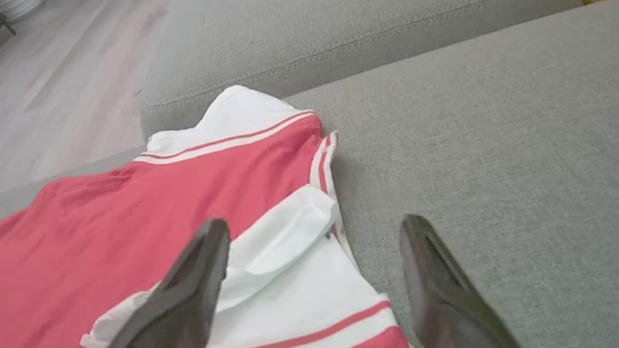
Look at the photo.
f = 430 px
the spot at (392, 328) or the spot at (489, 68) nearer camera ... spot at (392, 328)
the spot at (396, 174) or the spot at (125, 77) nearer camera ... spot at (396, 174)
the spot at (132, 89) or the spot at (153, 118) nearer camera ... spot at (153, 118)
the spot at (457, 206) distance to camera (centimetres) ... 22.5
